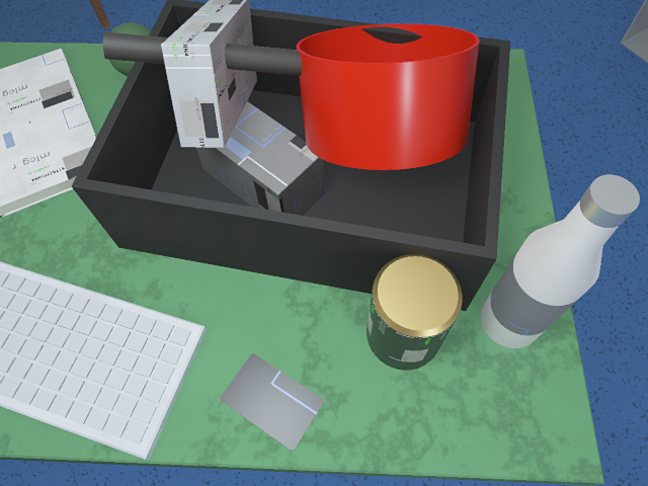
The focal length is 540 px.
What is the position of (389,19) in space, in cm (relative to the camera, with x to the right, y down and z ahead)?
(22.4, -76.5, 183.6)

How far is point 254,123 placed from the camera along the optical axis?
0.568 metres

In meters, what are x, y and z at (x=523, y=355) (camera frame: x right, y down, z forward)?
(0.196, 0.111, 0.525)

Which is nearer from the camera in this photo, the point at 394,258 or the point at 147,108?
the point at 394,258

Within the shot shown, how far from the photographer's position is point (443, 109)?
0.467 m

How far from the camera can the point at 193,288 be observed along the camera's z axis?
56.7 cm

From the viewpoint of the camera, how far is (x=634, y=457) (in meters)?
1.168

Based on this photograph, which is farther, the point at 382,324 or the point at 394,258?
the point at 394,258

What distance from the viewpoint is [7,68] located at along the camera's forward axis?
70.0 cm

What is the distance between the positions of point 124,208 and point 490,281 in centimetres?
37.5

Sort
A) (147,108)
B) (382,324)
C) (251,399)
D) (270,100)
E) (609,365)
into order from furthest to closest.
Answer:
(609,365), (270,100), (147,108), (251,399), (382,324)

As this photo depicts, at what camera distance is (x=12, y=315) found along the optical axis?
1.766ft

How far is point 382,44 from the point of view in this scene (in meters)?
0.584

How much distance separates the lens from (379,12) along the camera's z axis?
6.081 ft

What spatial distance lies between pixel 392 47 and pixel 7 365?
1.665ft

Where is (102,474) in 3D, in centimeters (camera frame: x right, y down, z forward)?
(-48.5, 50.8, 117.5)

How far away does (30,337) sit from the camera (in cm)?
53.0

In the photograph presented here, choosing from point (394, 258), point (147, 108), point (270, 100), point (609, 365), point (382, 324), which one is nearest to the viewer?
point (382, 324)

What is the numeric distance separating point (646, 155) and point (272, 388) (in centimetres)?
147.5

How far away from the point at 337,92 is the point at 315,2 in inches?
62.78

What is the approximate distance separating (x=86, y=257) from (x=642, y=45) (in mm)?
1863

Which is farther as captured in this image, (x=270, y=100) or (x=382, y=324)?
(x=270, y=100)

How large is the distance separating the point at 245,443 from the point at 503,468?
0.766 feet
